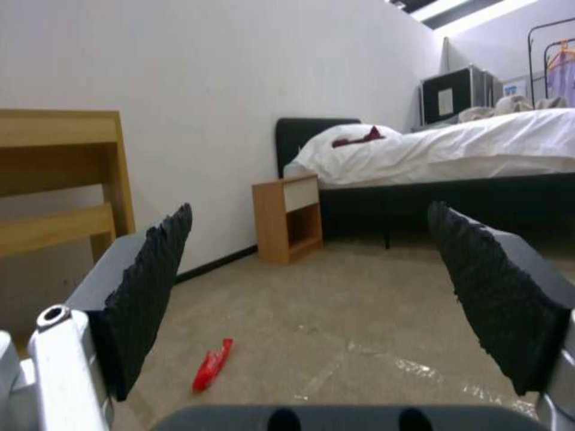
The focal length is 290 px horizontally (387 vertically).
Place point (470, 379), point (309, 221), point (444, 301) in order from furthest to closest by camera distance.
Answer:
point (309, 221), point (444, 301), point (470, 379)

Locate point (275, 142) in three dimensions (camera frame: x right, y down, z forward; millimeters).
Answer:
(-118, -479, 2543)

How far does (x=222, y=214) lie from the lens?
7.132 feet

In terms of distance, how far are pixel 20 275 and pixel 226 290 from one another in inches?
38.54

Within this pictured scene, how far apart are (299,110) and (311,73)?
34.8 cm

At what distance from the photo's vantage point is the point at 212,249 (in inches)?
83.36

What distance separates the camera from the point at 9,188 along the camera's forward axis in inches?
49.51

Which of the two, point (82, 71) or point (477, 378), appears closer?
point (477, 378)

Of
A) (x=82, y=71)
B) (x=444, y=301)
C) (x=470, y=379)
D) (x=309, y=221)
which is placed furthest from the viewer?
(x=309, y=221)

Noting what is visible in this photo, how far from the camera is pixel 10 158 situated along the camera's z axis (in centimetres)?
117.3

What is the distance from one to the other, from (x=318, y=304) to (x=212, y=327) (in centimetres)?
48.6

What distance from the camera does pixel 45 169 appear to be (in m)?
1.317

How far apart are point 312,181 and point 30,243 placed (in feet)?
5.137

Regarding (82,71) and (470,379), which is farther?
(82,71)

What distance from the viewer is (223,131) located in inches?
85.66

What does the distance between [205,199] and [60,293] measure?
36.19 inches

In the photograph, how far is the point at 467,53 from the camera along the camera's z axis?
5.279 meters

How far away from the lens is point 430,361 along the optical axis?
0.892 metres

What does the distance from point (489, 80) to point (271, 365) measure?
5.569 meters

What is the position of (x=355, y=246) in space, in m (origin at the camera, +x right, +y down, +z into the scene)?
(0.485, 0.171, 2.140)

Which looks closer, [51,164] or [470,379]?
[470,379]

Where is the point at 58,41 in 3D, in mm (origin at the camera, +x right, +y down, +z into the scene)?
(-1194, -676, 1487)

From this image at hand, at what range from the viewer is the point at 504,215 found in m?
1.501
